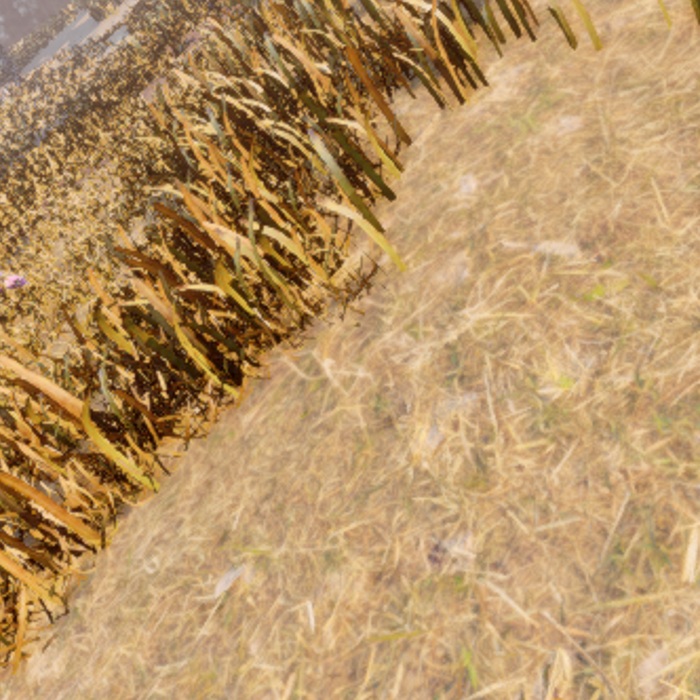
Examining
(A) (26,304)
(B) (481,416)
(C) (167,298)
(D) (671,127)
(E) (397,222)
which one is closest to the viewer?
(B) (481,416)

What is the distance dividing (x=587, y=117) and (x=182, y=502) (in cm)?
408

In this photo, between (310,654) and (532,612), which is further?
(310,654)

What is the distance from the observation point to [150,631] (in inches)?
169

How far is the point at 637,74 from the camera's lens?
188 inches

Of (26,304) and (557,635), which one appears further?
(26,304)

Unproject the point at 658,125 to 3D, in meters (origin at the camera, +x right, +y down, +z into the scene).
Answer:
(2.10, -1.54, 4.29)

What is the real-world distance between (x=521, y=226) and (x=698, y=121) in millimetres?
1319

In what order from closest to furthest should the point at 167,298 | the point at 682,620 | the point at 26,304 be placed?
the point at 682,620 < the point at 167,298 < the point at 26,304

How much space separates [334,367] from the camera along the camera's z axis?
191 inches

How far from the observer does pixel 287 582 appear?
3.88 meters

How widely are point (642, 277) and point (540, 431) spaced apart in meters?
1.05

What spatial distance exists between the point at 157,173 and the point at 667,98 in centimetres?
888

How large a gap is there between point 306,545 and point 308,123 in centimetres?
503

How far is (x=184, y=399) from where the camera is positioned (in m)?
5.91

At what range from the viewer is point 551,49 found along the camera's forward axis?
5.81m

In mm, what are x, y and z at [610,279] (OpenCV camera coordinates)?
(1499, -420, 3750)

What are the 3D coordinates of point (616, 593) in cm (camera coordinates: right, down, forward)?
(107, 94, 275)

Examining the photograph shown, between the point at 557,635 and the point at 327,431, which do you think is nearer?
the point at 557,635

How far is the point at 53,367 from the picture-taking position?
787 cm

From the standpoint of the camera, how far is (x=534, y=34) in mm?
6193

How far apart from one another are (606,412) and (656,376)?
0.98ft

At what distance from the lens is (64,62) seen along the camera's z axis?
3151 centimetres
